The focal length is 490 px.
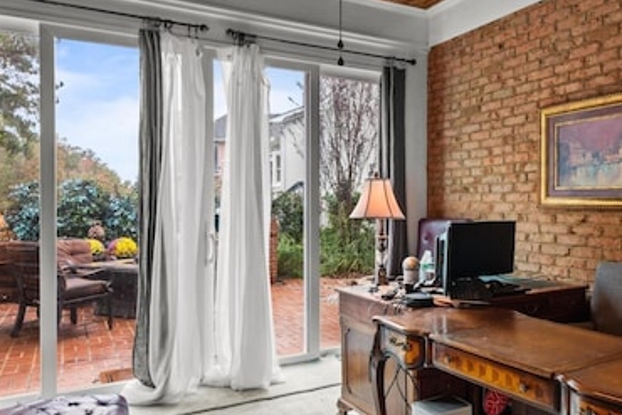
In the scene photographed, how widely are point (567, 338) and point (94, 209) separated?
307 cm

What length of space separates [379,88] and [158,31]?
2026 mm

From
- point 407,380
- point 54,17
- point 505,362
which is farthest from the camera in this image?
point 54,17

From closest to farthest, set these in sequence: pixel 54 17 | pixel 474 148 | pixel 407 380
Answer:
pixel 407 380 < pixel 54 17 < pixel 474 148

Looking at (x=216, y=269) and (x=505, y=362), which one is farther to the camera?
(x=216, y=269)

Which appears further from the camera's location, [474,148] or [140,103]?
[474,148]

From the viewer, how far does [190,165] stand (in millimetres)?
3583

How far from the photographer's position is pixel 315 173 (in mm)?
4259

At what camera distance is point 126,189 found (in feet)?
11.8

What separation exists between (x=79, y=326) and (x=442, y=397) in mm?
2547

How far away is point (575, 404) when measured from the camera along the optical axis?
61.2 inches

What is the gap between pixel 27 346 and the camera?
3.38 meters

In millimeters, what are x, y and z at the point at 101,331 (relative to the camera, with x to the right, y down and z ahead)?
(-1547, 918, 3631)

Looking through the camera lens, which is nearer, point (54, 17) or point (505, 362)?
point (505, 362)

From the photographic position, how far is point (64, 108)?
341 cm

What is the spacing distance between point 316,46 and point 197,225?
6.14ft

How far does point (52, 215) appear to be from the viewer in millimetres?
3325

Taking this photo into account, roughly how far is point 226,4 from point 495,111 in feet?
7.72

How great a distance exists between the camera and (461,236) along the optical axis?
2861 millimetres

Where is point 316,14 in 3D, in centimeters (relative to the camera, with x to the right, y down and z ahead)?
(5, -167, 417)

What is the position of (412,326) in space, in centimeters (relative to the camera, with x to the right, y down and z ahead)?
(47, 55, 226)

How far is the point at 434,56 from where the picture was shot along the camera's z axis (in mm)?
4656

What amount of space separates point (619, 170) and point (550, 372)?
2.03 metres
